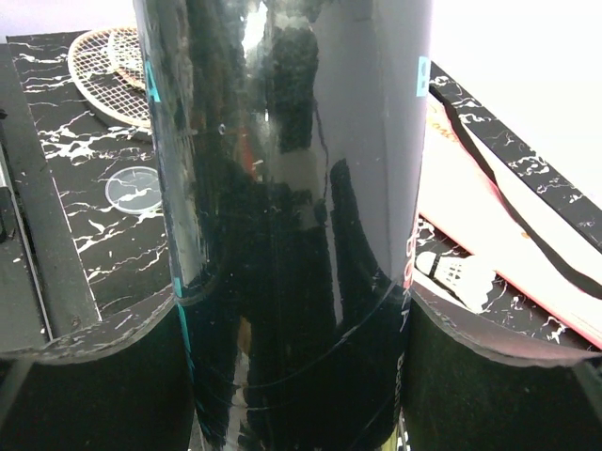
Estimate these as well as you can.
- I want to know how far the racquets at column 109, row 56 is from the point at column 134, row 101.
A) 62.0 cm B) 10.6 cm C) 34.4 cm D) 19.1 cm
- B)
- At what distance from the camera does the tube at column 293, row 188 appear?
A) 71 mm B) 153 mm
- A)
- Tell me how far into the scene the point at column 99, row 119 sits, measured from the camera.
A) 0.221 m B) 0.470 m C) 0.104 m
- B)
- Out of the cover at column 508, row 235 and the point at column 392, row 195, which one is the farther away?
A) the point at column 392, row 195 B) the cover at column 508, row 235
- B)
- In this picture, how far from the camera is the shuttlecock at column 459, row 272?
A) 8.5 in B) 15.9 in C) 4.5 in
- B)
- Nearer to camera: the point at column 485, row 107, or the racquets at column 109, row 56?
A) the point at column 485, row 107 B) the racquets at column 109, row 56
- B)
